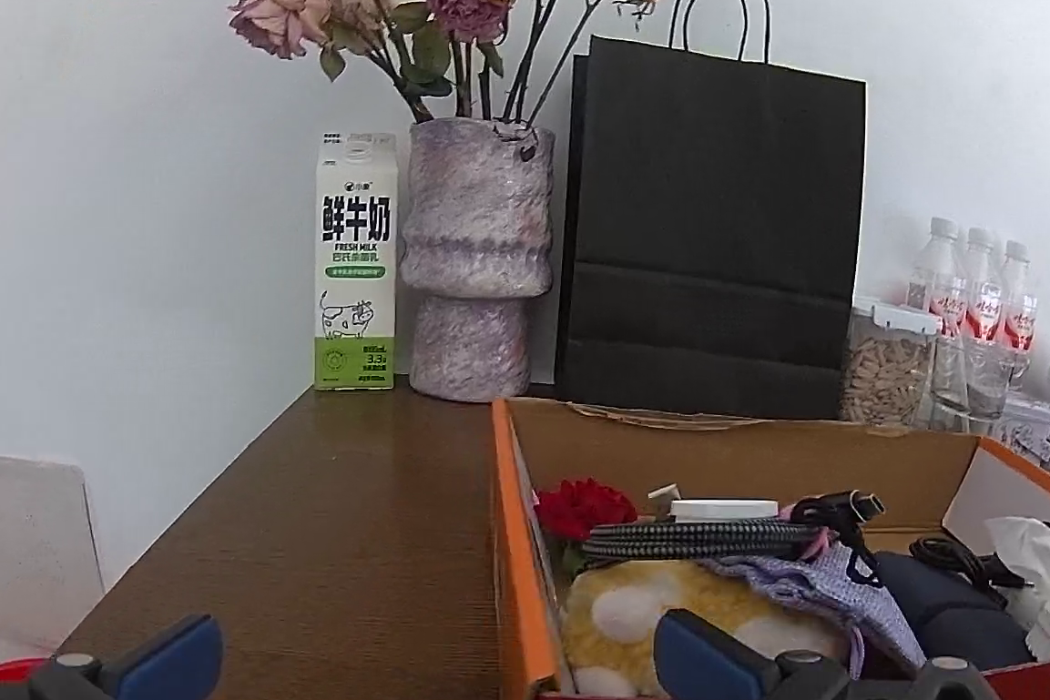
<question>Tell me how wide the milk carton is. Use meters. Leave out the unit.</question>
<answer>0.069</answer>
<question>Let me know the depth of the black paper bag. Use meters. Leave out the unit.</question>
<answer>0.505</answer>
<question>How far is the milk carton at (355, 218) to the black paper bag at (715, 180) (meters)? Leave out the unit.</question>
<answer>0.310</answer>
